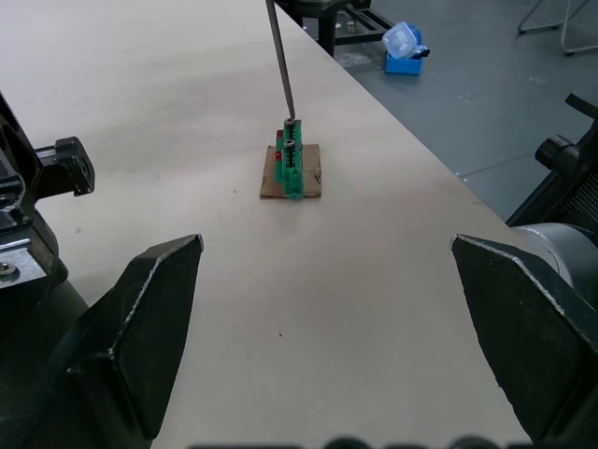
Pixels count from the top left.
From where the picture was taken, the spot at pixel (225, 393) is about 4.2 inches away.
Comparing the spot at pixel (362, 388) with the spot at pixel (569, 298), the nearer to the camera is the spot at pixel (569, 298).
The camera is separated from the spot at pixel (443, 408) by 4.0 inches.
